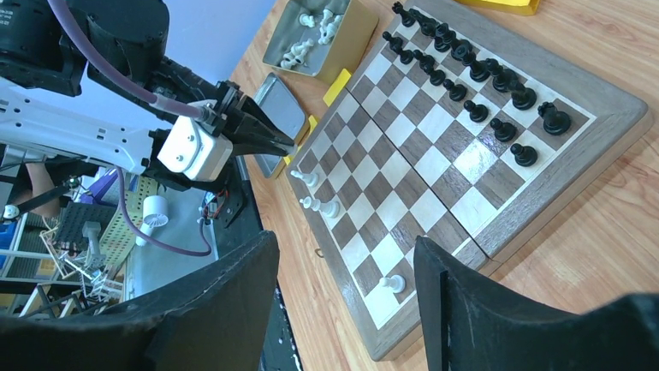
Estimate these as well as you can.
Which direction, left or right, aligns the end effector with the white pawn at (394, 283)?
right
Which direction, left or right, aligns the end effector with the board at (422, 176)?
right
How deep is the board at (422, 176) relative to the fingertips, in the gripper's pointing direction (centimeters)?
15.3
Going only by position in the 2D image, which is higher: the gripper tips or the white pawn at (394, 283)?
the gripper tips
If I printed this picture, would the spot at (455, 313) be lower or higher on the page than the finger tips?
lower
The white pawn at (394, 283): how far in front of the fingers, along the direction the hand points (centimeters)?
6.9
